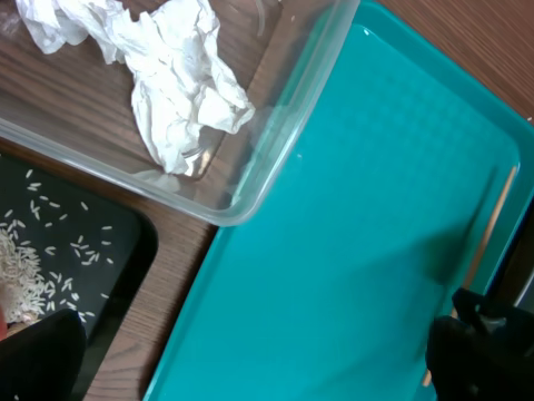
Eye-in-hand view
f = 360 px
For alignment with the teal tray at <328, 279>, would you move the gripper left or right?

right

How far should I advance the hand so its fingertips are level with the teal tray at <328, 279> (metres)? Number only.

0.200

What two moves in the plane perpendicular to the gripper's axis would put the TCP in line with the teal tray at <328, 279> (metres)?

right by 0.067, down by 0.141

